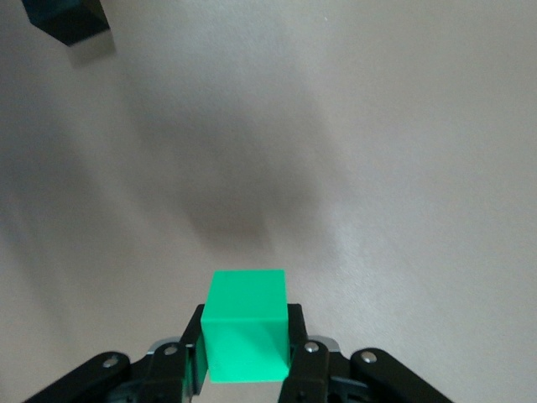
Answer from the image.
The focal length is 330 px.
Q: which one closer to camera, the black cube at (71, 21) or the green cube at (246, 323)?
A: green cube
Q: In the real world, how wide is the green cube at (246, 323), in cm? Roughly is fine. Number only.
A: 3
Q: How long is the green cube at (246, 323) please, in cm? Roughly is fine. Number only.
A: 5
